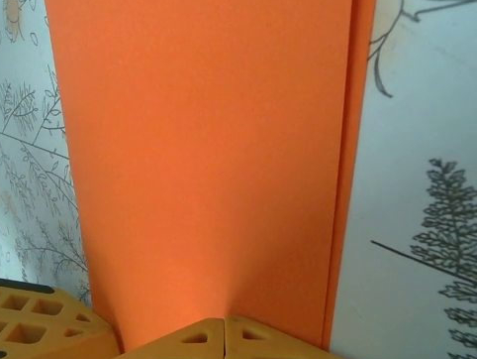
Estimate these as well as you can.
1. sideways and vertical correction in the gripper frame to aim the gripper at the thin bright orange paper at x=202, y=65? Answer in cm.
Go 0.5 centimetres left and 6.0 centimetres up.
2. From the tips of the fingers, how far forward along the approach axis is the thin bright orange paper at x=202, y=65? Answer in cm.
1.5 centimetres or so.
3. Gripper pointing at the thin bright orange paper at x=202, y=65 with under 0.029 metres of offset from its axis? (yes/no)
no
